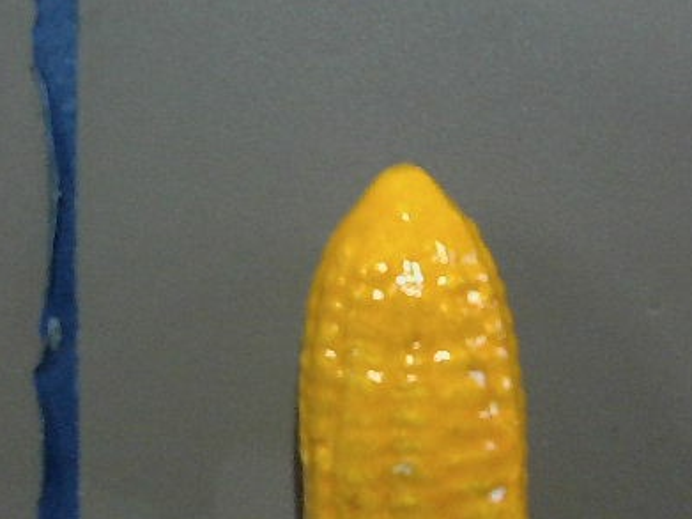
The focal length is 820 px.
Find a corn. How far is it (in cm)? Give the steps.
Location: (411, 392)
Endpoints: (299, 383), (518, 375)
Size in the image = √((518 - 299)² + (383 - 375)²) = 219 px
Physical size ≈ 3.7 cm
Distance = focal length × physical size / size in the image = 820 × 3.7 / 219 = 13.9 cm
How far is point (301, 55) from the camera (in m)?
0.167
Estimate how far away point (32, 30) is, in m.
0.169
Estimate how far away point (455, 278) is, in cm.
13.7
